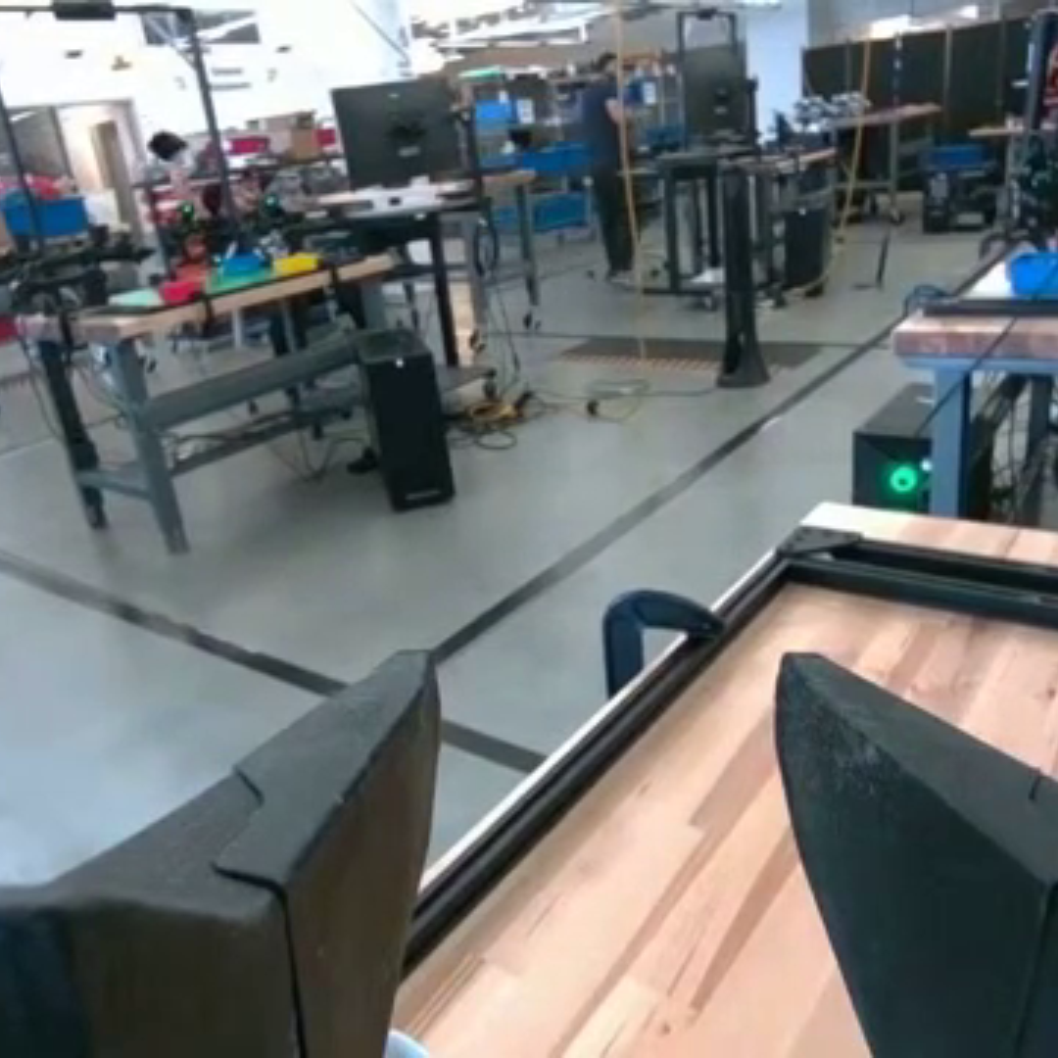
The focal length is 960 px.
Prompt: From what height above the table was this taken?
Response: The camera is at 411 mm.

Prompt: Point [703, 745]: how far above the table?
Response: It's 0 mm up.

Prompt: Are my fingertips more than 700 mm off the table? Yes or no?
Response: no

